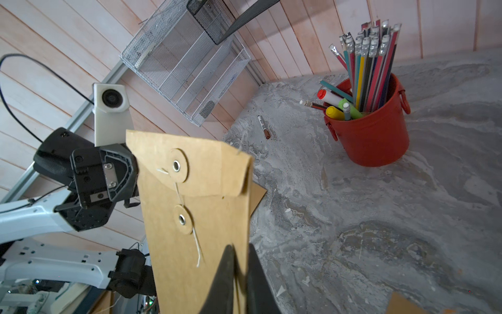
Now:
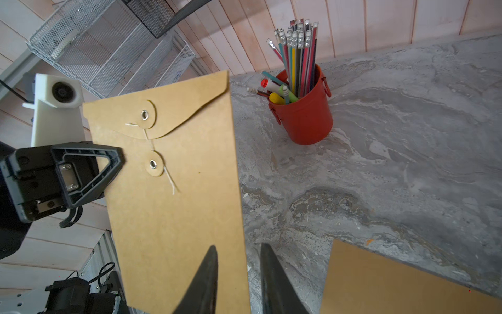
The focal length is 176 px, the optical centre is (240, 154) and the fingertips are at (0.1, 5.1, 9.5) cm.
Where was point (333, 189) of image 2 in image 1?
[400, 228]
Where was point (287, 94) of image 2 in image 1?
[349, 111]
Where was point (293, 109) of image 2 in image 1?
[355, 127]
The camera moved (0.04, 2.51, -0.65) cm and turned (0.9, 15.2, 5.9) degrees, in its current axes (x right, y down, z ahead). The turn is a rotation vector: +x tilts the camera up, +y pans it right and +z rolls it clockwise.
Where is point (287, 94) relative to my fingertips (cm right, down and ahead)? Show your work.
Match in image 1: (349, 111)
Lens distortion: small, but non-square pixels can throw off triangulation
Estimated depth ≈ 28.9 cm
Right of the camera ≈ 7.8 cm
Down from the camera ≈ -9.3 cm
Offset = (right, down, depth) − fingertips = (7.8, -9.3, 28.9) − (0.1, 5.1, 9.5) = (7.7, -14.4, 19.4) cm
Between the fingers? no
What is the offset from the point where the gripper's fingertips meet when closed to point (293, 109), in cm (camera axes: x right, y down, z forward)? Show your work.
Match in image 1: (355, 127)
Lens distortion: small, but non-square pixels can throw off triangulation
Estimated depth ≈ 29.5 cm
Right of the camera ≈ 8.9 cm
Down from the camera ≈ -7.1 cm
Offset = (right, down, depth) − fingertips = (8.9, -7.1, 29.5) − (0.1, 5.1, 9.5) = (8.8, -12.2, 20.0) cm
Between the fingers? no
